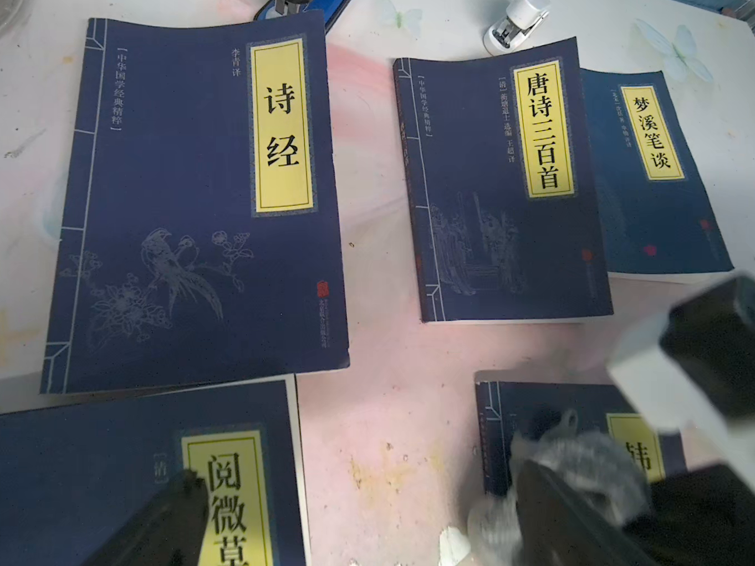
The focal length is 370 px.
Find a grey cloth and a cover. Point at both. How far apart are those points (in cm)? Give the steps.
Grey cloth: pixel (596, 467), depth ≈ 16.8 cm
Cover: pixel (201, 271), depth ≈ 17.8 cm
Difference across the image ≈ 20.1 cm
Depth difference = 17.8 − 16.8 = 1.0 cm
Distance = √(difference across the image² + depth difference²) = √(20.1² + 1.0²) = 20.1 cm
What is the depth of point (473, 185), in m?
0.248
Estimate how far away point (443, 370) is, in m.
0.215
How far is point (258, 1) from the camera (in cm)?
25.2
